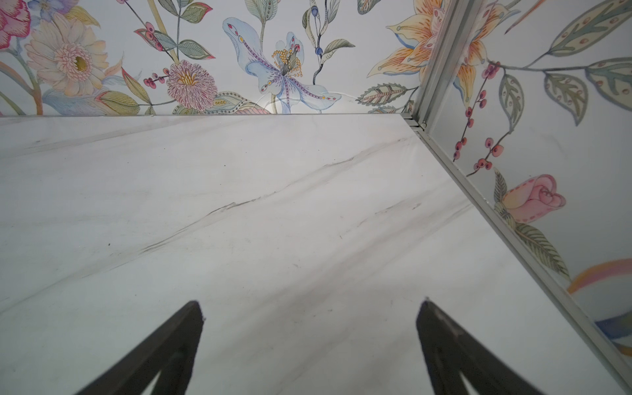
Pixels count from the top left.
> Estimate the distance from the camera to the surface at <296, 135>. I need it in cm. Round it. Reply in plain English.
The estimated depth of the surface at <296, 135> from the camera is 37 centimetres.
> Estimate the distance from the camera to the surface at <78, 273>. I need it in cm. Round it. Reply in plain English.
The estimated depth of the surface at <78, 273> from the camera is 19 centimetres.
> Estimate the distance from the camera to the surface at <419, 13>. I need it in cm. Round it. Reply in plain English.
The estimated depth of the surface at <419, 13> from the camera is 38 centimetres.
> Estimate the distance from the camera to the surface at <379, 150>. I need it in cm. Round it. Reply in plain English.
The estimated depth of the surface at <379, 150> from the camera is 34 centimetres.
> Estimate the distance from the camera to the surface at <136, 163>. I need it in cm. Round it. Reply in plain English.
The estimated depth of the surface at <136, 163> from the camera is 30 centimetres.
